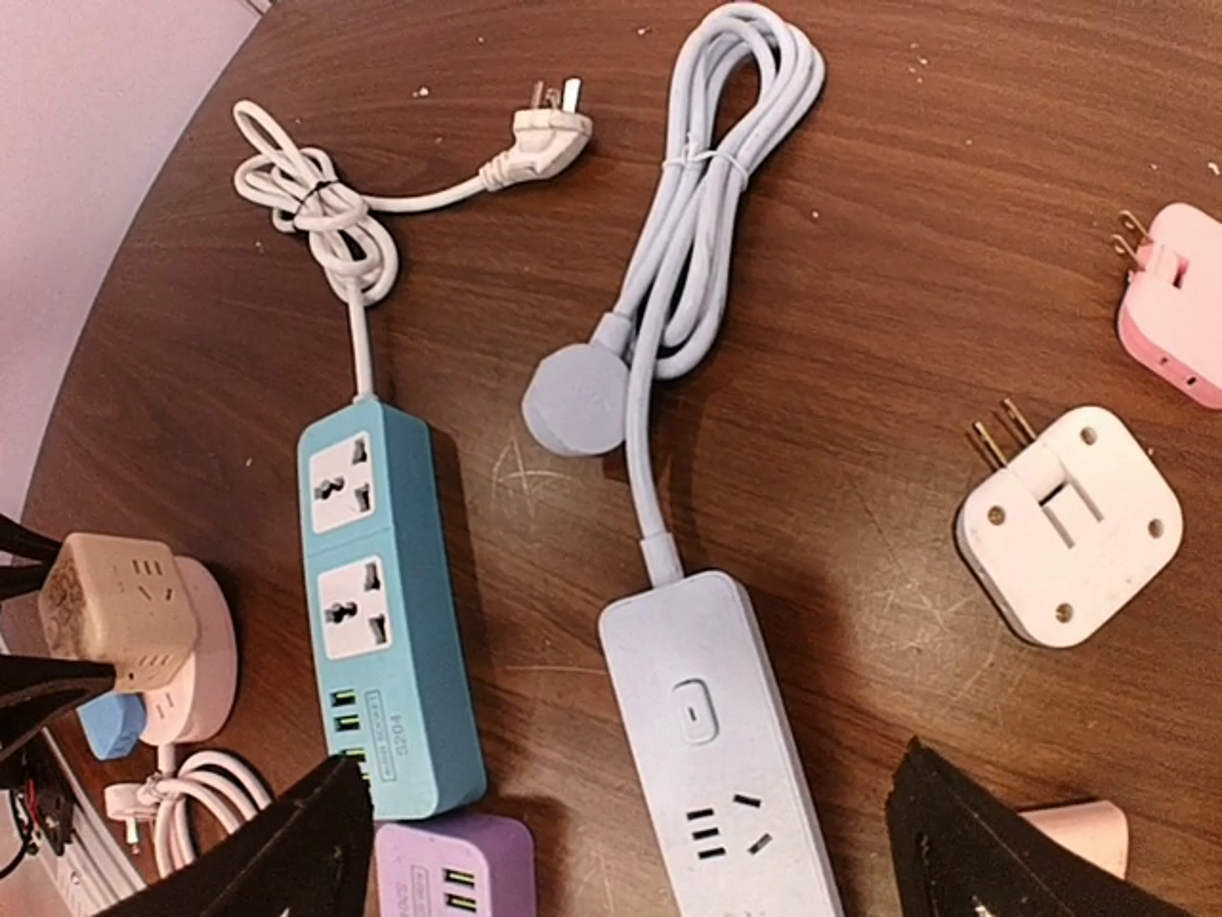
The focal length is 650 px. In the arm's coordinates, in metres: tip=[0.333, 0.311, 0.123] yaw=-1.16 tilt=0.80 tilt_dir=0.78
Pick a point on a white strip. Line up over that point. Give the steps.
White strip: pixel (716, 765)
Going straight down, the gripper lands at: (737, 737)
Gap right in the image ≈ -0.007 m
Gap up in the image ≈ -0.008 m
Image right, in the arm's axes = (cos(yaw), sin(yaw)) = (cos(-1.16), sin(-1.16)) = (0.399, -0.917)
Image up, in the arm's axes = (-sin(yaw), cos(yaw)) = (0.917, 0.399)
Move = gap right × image right + gap up × image up = -0.007 × (0.399, -0.917) + (-0.008) × (0.917, 0.399) = (-0.010, 0.003) m
Target = tip + move = (0.333, 0.311) + (-0.010, 0.003) = (0.323, 0.314) m
Distance to move = √((-0.010)² + 0.003²) = 0.010 m
Already lined up (within 0.02 m)? 0.010 < 0.02, so yes
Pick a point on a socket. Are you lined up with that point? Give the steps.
Socket: pixel (201, 669)
Going straight down, the gripper lands at: (737, 737)
Gap right in the image ≈ -0.246 m
Gap up in the image ≈ 0.009 m
Image right, in the arm's axes = (cos(yaw), sin(yaw)) = (cos(-1.16), sin(-1.16)) = (0.399, -0.917)
Image up, in the arm's axes = (-sin(yaw), cos(yaw)) = (0.917, 0.399)
Move = gap right × image right + gap up × image up = -0.246 × (0.399, -0.917) + 0.009 × (0.917, 0.399) = (-0.090, 0.229) m
Target = tip + move = (0.333, 0.311) + (-0.090, 0.229) = (0.243, 0.540) m
Distance to move = √((-0.090)² + 0.229²) = 0.246 m
Lined up (within 0.02 m)? 0.246 ≥ 0.02, so no
